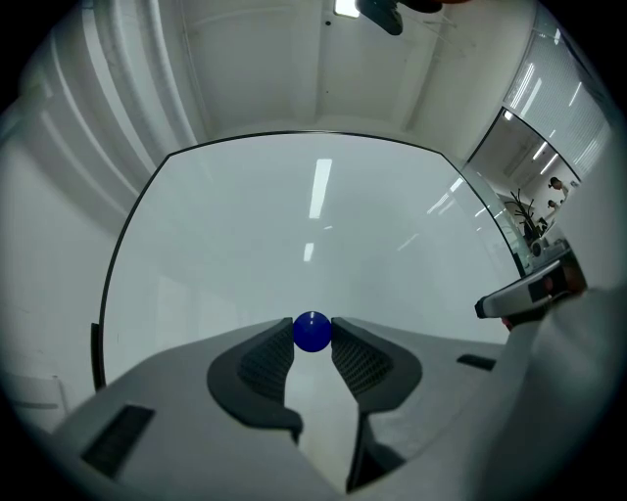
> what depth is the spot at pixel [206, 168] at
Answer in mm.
318 millimetres
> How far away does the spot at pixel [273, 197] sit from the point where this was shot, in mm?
276 millimetres
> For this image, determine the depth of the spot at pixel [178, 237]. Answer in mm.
222 millimetres
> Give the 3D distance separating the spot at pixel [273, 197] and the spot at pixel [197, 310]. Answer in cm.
23.3 centimetres
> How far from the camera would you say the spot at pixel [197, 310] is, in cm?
17.2 centimetres
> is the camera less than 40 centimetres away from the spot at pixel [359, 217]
yes
